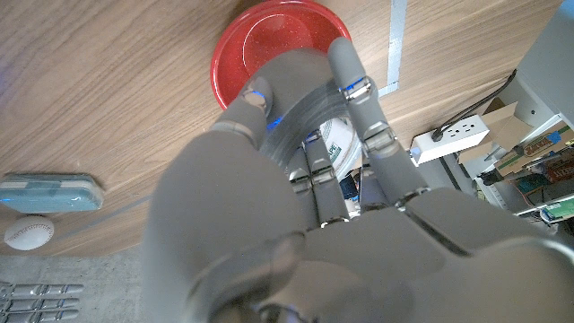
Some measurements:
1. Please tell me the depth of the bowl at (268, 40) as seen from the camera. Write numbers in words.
twenty-four centimetres
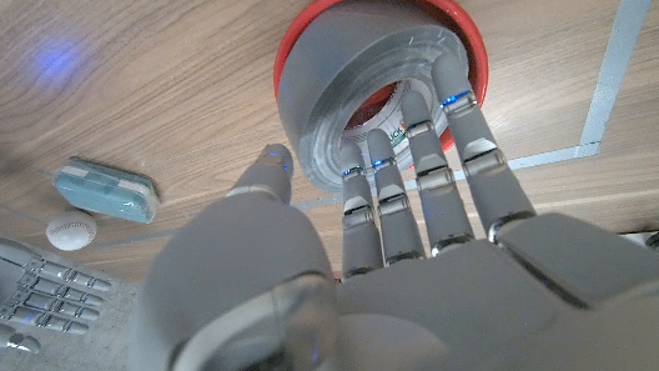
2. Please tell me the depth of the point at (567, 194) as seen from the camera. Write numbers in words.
thirty-five centimetres
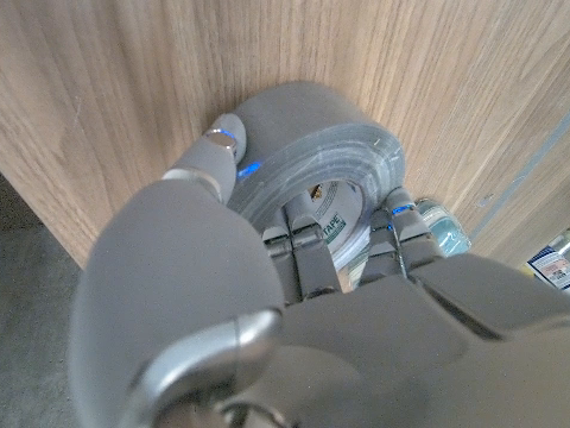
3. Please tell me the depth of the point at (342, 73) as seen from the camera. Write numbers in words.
fifteen centimetres
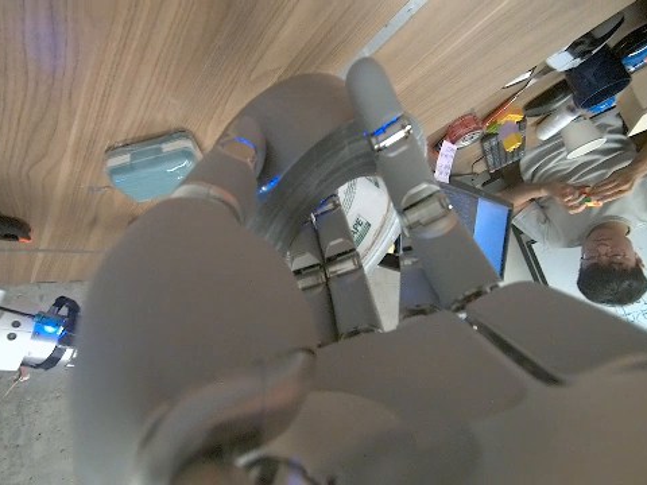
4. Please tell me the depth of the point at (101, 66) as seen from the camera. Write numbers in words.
twenty-four centimetres
